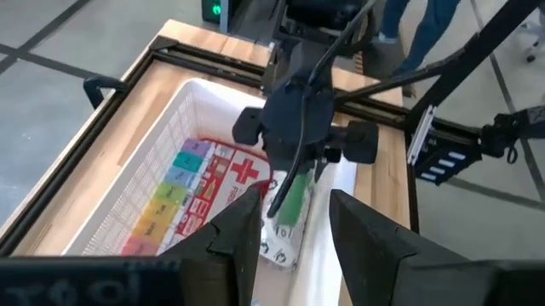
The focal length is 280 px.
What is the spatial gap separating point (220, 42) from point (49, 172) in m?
0.55

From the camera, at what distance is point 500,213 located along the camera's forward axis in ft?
5.51

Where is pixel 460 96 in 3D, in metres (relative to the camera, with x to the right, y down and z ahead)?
(1.542, -0.488, 2.266)

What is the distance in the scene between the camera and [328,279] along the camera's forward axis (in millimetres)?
347

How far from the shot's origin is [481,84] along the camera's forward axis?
2.41 m

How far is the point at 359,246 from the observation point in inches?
3.10

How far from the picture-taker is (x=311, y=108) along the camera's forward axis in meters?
0.24

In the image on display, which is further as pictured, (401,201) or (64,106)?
(64,106)

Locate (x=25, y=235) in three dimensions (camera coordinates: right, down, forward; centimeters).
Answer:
(-43.5, 14.1, 47.6)

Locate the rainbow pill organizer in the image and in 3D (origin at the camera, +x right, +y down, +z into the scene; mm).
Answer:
[174,184], at (-167, 48, 460)

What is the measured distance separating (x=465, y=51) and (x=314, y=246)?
494 mm

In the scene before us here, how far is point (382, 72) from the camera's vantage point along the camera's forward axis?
7.066 feet

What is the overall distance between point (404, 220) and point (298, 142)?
1.545ft

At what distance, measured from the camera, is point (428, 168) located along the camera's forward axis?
83.7cm

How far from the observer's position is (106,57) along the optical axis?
1840mm

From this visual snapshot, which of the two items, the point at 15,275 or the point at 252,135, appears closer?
the point at 15,275

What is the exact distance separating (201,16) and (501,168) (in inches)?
98.56

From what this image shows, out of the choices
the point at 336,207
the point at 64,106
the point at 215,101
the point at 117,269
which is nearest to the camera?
the point at 117,269
